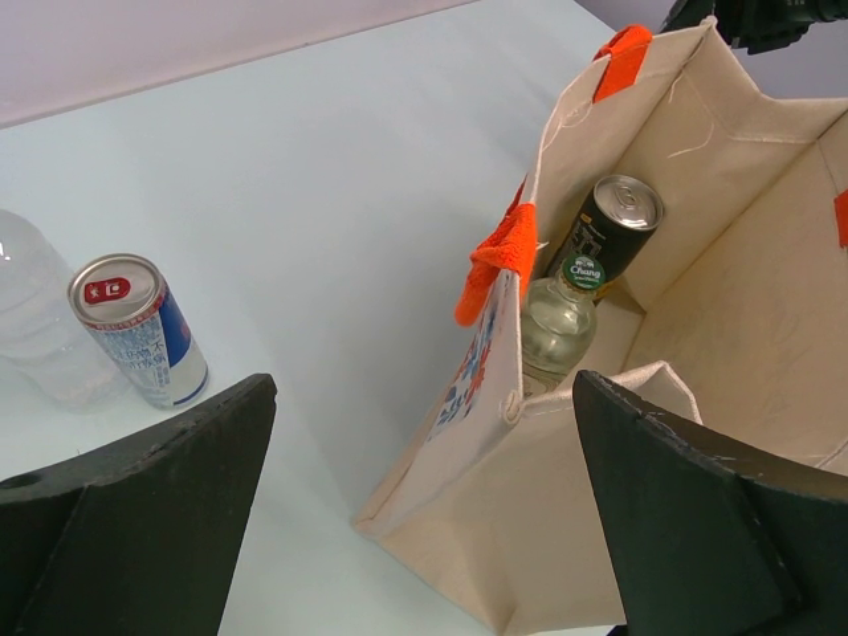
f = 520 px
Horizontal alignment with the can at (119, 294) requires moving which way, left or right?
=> left
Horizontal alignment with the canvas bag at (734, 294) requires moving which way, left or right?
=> right
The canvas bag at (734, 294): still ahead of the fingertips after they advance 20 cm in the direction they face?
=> no
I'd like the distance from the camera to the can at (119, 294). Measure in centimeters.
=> 30.4 cm
